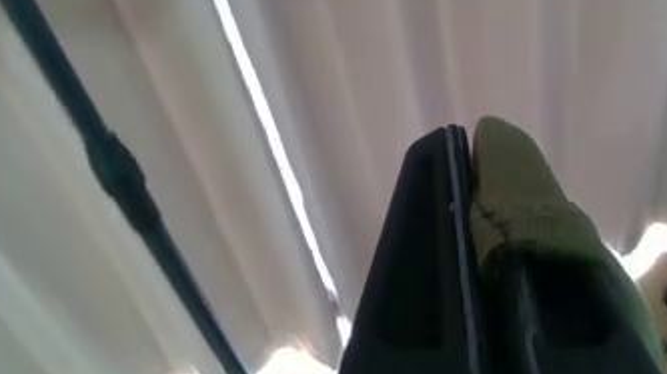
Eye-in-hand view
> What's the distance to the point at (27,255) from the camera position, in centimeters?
95.6 cm
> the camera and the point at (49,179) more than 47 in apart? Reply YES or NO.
NO
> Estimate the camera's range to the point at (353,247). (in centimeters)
106.8 cm
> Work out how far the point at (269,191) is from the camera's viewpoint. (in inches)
37.7 in
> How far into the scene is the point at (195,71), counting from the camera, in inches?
31.8 in
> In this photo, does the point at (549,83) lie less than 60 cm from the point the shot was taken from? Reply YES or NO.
NO
